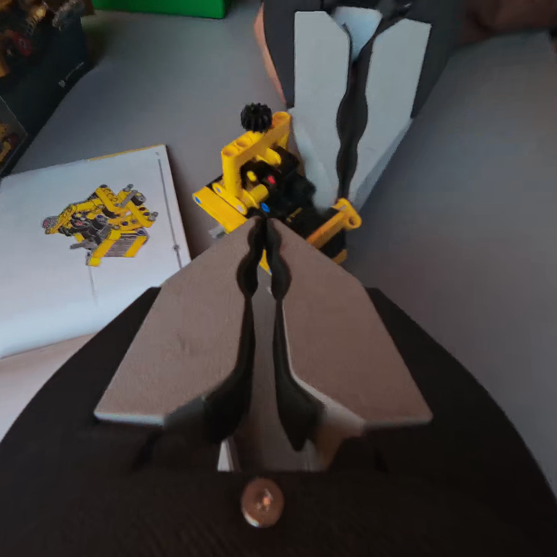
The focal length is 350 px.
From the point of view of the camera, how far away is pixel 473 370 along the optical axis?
0.597 ft

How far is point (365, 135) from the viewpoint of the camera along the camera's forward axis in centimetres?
16.6

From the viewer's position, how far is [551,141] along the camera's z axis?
0.806 feet

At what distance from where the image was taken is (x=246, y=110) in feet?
0.468

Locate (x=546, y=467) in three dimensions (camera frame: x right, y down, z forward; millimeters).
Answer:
(117, 82, 167)

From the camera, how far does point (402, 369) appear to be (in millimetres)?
76

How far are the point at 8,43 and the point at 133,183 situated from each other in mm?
100

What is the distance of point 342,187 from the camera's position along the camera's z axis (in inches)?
6.96

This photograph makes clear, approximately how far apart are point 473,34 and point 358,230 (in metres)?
0.207

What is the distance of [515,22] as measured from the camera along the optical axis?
267 mm

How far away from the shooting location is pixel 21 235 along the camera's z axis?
0.612ft

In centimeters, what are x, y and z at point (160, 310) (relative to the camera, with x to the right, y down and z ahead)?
(-2.9, 0.7, 8.8)

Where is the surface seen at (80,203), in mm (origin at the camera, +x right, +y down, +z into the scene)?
(-115, -45, 200)

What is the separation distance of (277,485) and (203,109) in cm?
24.9

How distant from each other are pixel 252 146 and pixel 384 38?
0.079 meters

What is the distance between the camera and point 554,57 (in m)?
0.281
